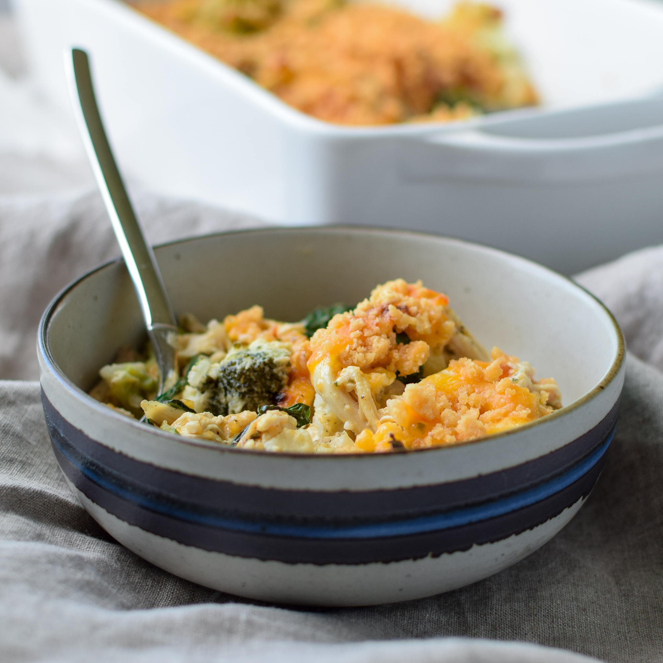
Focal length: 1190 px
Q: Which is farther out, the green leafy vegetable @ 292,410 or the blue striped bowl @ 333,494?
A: The green leafy vegetable.
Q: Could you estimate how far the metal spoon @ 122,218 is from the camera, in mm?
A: 383 mm.
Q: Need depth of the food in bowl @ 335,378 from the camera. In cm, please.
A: 32.2 cm.
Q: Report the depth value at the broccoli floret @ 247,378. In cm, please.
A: 33.7 cm.
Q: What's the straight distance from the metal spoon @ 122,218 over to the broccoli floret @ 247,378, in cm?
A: 8.0 cm.
